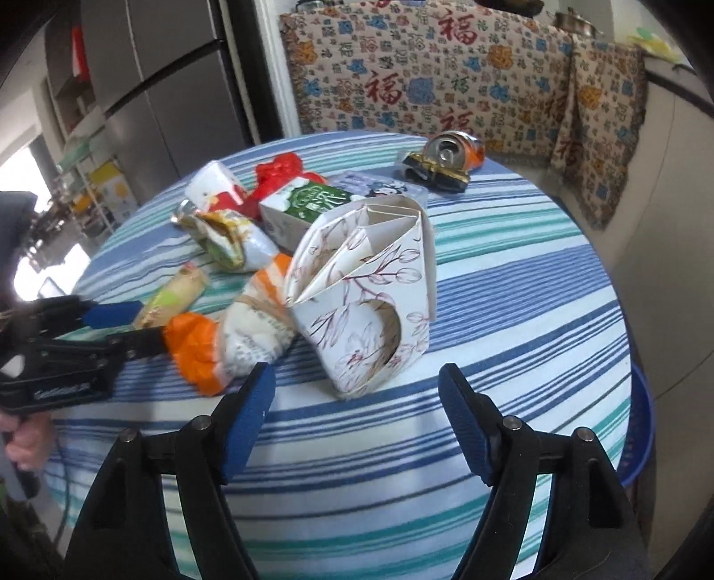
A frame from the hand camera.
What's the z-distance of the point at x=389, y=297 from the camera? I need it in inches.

~4.5 in

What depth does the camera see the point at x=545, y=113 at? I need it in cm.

~61.0 cm

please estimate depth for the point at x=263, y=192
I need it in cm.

~21.7 cm

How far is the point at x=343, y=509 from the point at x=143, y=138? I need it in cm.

~146.0 cm

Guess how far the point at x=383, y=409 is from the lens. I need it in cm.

~13.7 cm

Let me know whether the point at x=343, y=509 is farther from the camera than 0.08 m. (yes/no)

yes

